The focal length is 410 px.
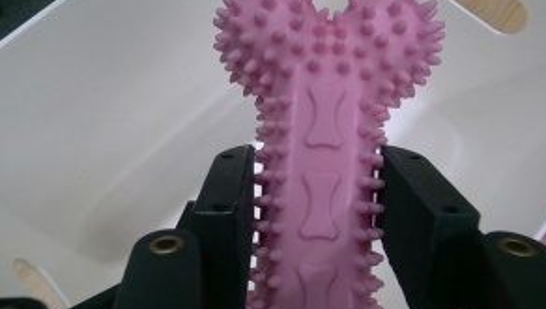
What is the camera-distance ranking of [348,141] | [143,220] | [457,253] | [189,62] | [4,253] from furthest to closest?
1. [143,220]
2. [189,62]
3. [4,253]
4. [348,141]
5. [457,253]

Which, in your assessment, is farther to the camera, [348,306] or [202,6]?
[202,6]

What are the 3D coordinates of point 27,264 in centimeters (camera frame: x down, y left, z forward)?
(4.8, 10.6, 17.5)

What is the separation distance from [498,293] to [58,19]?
0.573 feet

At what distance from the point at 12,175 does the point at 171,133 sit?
10.5 cm

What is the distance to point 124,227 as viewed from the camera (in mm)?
265

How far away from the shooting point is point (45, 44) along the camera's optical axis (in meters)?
0.166

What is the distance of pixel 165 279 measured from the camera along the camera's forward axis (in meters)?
0.060

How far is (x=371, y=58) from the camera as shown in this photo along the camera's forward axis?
9.5cm

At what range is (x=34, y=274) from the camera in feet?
0.614

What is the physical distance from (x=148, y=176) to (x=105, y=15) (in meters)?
0.123

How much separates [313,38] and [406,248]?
0.051 meters

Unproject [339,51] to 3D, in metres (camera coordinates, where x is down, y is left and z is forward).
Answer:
(-0.024, -0.015, 0.094)

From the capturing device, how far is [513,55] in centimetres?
22.4

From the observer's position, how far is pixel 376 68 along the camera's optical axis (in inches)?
3.75

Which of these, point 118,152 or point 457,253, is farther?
point 118,152

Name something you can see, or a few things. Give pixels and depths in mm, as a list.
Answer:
- white bin (68, 118): 201 mm

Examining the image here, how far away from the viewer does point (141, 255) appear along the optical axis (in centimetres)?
6.5
